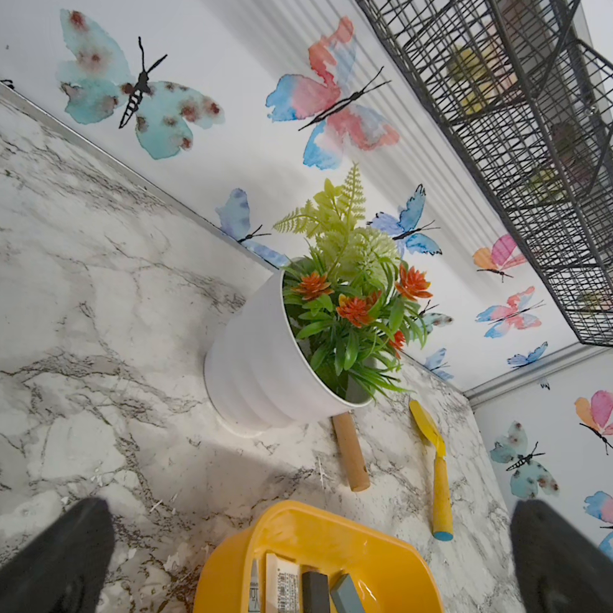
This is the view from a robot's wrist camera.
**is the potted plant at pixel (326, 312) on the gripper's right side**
yes

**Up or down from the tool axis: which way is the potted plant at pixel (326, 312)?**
Down.

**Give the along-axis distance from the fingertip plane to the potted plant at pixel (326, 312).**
221 millimetres forward.

